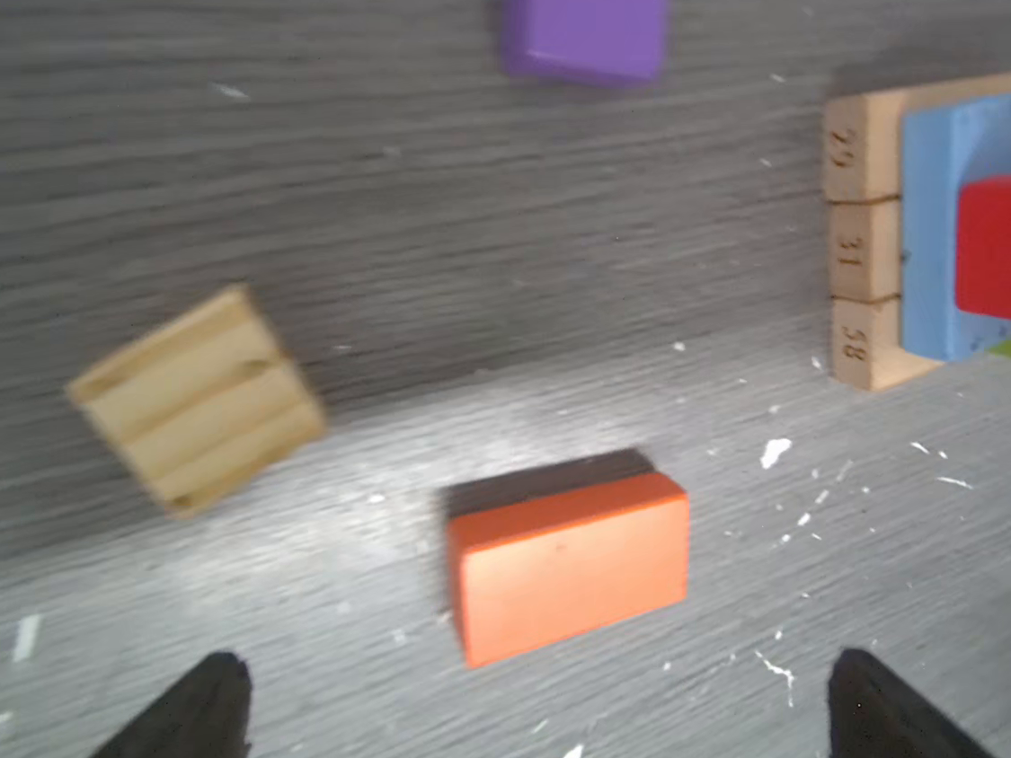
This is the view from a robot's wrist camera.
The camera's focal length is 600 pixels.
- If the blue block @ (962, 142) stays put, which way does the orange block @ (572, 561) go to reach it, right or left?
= right
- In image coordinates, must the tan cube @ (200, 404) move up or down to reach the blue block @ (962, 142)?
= up
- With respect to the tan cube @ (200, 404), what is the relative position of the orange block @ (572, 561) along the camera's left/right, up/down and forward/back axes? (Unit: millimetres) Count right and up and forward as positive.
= [69, -39, 37]
